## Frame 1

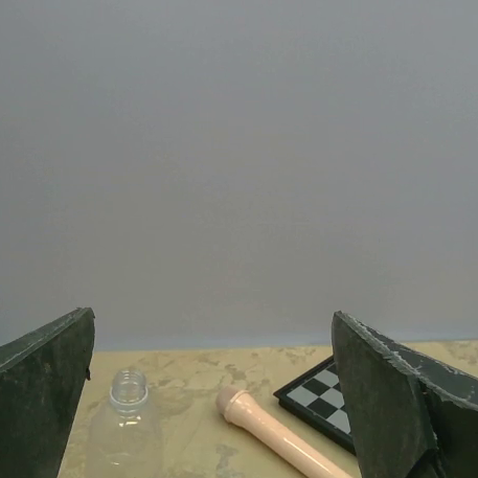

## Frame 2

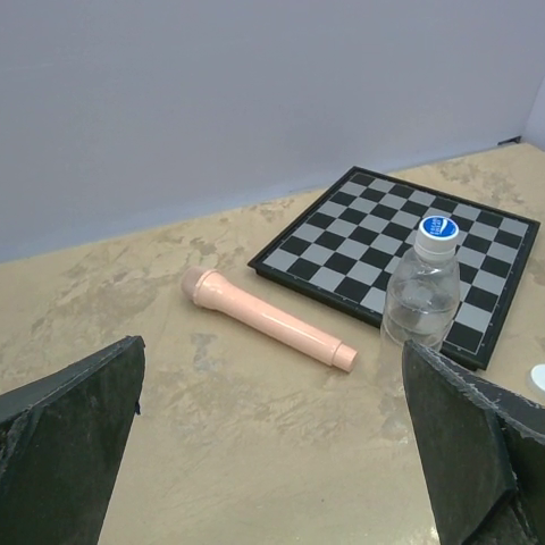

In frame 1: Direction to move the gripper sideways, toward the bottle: left.
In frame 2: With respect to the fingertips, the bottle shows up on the right side of the frame.
